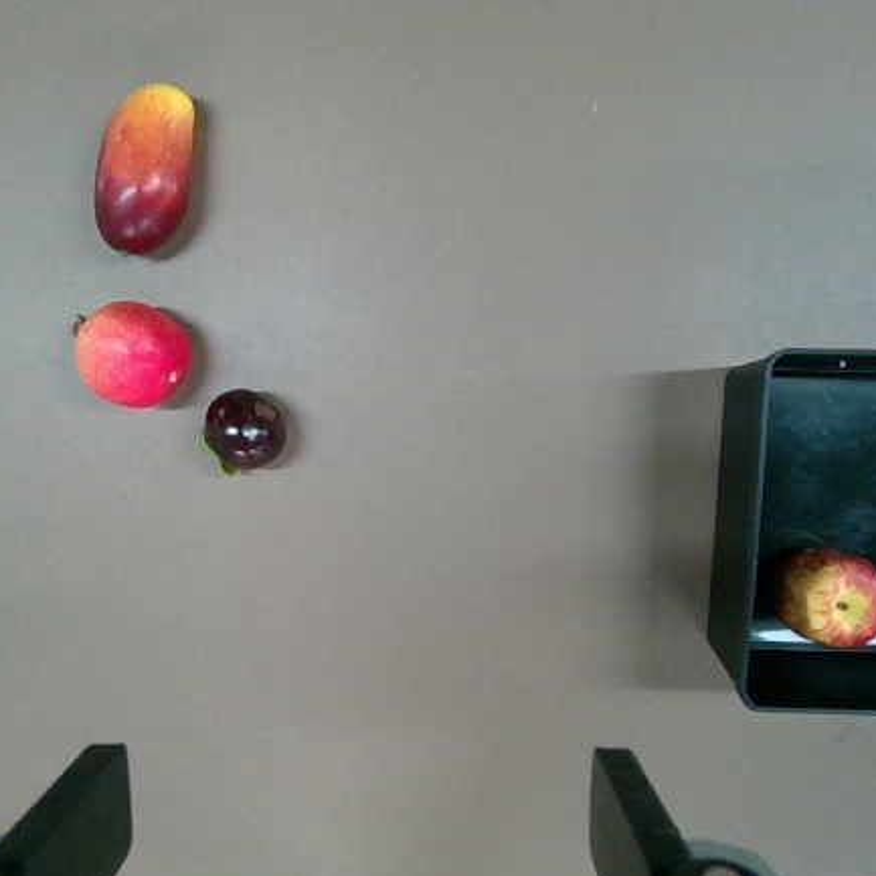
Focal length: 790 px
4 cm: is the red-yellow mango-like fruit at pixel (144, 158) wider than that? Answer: Yes.
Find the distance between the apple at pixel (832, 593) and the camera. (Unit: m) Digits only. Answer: 0.546
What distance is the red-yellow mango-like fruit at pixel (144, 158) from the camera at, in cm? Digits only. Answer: 54.5
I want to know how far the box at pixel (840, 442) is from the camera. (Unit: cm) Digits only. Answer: 59.5
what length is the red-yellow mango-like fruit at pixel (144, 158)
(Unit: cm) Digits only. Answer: 11.7
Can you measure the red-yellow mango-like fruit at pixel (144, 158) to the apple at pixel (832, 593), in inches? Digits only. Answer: 22.4
